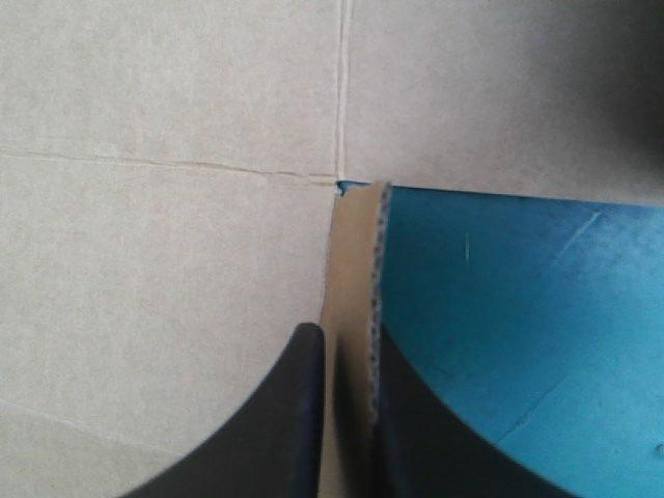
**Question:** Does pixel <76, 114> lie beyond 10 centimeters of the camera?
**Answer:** Yes

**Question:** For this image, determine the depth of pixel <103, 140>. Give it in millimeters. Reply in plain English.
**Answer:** The estimated depth of pixel <103, 140> from the camera is 195 millimeters.

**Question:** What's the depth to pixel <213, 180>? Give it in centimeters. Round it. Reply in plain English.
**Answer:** The depth of pixel <213, 180> is 18 centimeters.

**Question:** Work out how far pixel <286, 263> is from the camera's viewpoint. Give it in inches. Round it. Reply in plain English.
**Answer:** Pixel <286, 263> sits 7 inches from the camera.

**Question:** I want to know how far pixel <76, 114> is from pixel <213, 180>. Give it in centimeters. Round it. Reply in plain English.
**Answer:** In the real scene, pixel <76, 114> and pixel <213, 180> are separated by 6 centimeters, point to point.

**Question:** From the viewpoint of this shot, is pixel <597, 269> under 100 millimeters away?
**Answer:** No

